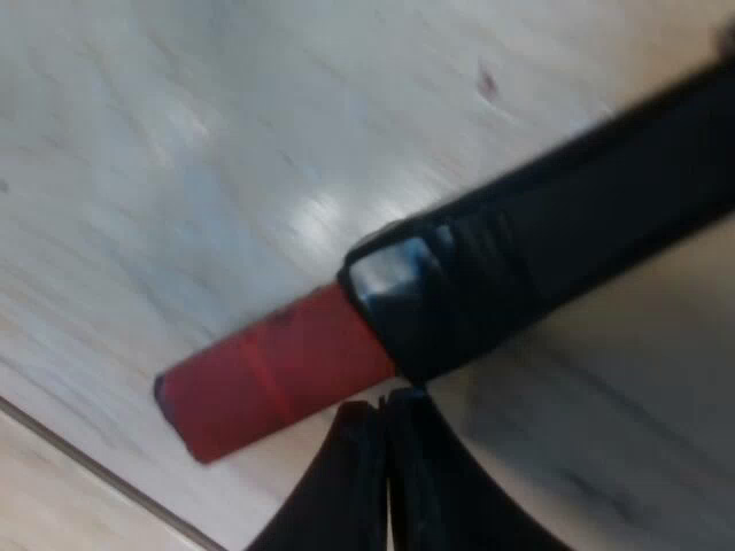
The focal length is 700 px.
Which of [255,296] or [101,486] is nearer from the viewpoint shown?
[255,296]

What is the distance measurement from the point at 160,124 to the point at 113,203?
0.02 metres

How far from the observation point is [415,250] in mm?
111

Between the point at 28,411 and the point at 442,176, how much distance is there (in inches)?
4.91

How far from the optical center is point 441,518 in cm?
7.7

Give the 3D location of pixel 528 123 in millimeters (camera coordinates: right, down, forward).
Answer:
(27, -29, 125)

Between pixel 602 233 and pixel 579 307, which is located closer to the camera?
pixel 602 233

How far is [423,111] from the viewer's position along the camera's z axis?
131 millimetres

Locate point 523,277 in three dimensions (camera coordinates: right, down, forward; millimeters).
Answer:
(23, -2, 109)

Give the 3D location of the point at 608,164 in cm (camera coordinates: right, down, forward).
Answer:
(3.4, -1.8, 10.4)

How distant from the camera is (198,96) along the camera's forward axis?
14.6 centimetres

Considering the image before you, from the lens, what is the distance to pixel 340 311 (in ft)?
0.41

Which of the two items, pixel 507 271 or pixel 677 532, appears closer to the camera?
pixel 507 271

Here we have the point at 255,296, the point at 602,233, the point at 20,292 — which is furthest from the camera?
the point at 20,292

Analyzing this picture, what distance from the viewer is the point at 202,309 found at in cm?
15.7

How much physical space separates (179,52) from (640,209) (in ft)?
0.32

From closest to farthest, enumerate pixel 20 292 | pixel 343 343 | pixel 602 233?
pixel 602 233 < pixel 343 343 < pixel 20 292

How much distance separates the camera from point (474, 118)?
12.8cm

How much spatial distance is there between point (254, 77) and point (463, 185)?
0.05 metres

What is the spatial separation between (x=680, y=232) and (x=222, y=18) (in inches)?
3.74

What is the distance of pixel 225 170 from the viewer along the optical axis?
14.8 centimetres

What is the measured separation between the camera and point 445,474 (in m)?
0.09

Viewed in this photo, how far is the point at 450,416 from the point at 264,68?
7.9 cm
